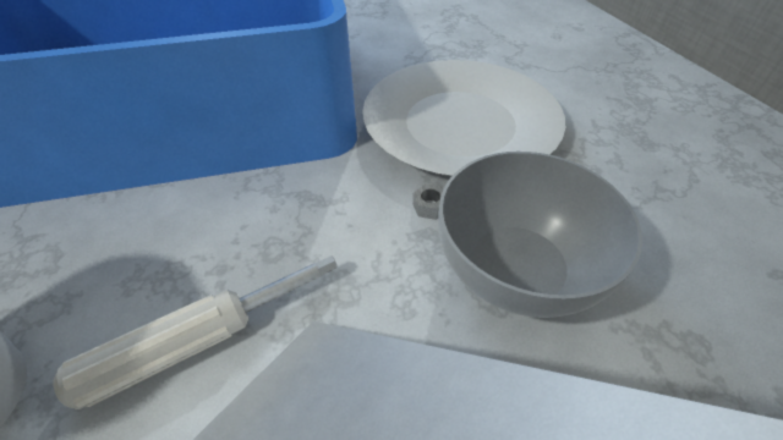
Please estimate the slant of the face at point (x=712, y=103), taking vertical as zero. 90 degrees
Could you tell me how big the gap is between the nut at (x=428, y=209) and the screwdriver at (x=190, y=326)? 6.2 centimetres
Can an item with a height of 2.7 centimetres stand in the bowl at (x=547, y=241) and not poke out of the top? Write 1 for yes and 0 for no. 1
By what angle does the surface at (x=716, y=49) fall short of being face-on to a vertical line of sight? 90 degrees
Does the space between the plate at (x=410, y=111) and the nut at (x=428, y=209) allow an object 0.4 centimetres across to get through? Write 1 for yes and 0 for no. 1
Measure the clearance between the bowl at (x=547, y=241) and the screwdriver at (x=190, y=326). 5.6 centimetres
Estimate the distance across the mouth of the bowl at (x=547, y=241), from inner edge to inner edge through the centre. 9.0 centimetres
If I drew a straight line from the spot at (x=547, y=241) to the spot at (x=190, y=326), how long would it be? 18.9 centimetres
